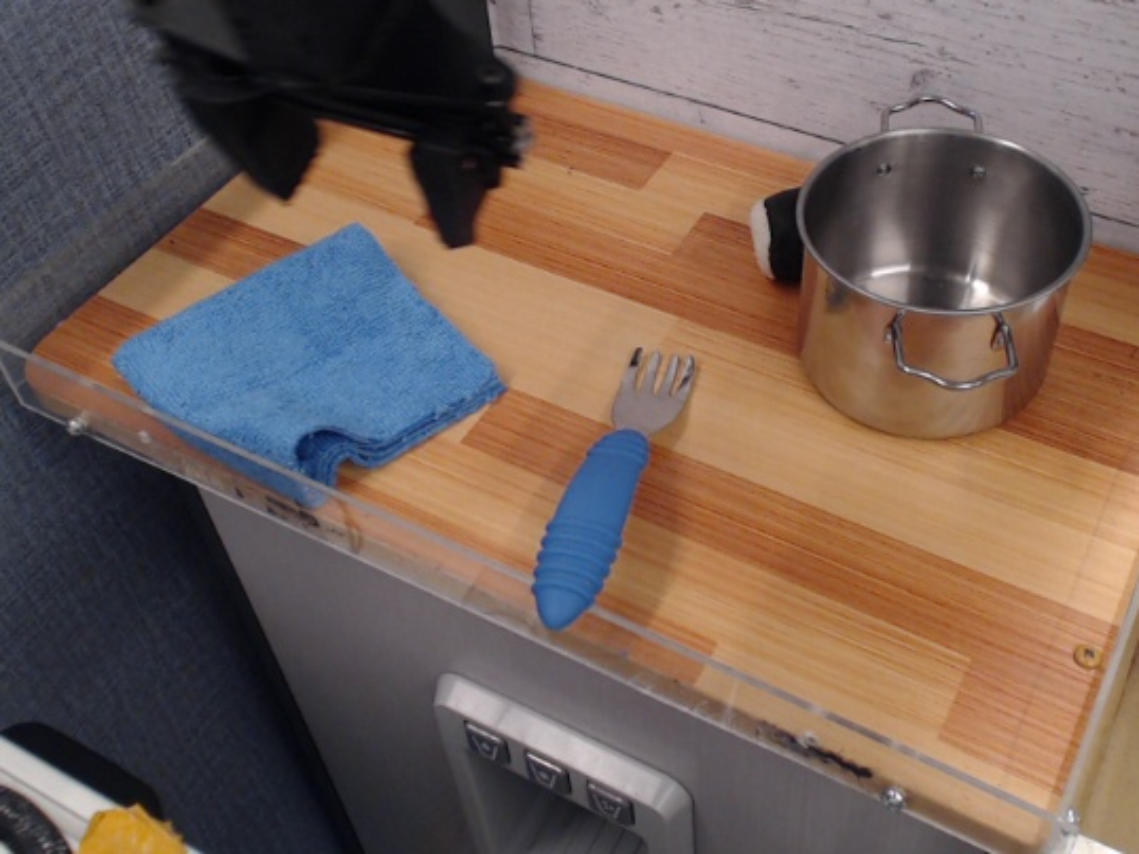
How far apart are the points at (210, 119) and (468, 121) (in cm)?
7.5
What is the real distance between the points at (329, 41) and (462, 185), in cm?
5.0
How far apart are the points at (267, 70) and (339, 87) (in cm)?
1.9
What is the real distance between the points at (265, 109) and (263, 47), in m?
0.054
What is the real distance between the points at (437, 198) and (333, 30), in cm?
5.7
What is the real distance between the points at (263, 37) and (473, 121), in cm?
5.2
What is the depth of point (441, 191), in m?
0.330
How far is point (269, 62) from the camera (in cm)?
30.6
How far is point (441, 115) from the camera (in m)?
0.314
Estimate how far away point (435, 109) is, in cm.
31.5
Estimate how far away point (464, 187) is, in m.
0.325
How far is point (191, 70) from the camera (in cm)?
32.8
